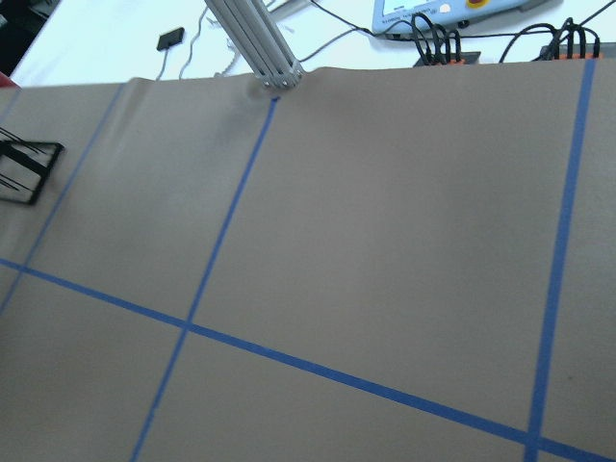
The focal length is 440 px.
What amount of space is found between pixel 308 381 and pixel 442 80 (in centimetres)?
39.7

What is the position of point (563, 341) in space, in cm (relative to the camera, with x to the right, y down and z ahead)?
(21.9, 9.6, 38.1)

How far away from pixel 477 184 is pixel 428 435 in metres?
0.258

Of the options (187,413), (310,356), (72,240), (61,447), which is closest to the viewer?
(310,356)

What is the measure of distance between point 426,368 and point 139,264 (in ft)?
1.415

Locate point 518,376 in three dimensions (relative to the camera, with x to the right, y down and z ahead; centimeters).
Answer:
(18.2, 12.8, 38.4)

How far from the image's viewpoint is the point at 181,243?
0.627m

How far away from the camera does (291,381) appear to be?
0.468 meters

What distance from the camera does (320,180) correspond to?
1.874 feet

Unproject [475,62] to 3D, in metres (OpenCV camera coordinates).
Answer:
(0.251, -0.251, 0.665)

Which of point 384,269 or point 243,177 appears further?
point 243,177

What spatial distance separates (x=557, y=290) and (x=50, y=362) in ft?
2.144

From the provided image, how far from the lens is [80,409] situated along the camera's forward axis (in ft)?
1.883

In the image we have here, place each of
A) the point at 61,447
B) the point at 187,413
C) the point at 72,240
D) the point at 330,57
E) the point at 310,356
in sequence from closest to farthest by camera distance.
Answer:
the point at 310,356
the point at 187,413
the point at 61,447
the point at 72,240
the point at 330,57

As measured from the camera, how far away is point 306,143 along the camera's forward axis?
0.609 meters

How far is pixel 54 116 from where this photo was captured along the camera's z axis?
959 millimetres

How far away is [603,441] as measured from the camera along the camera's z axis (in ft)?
1.115

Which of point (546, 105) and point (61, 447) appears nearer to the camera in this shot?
point (546, 105)

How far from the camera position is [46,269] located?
73.5cm

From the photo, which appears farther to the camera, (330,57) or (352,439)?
(330,57)

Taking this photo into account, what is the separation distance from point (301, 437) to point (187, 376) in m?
0.165

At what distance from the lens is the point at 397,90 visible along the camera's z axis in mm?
581
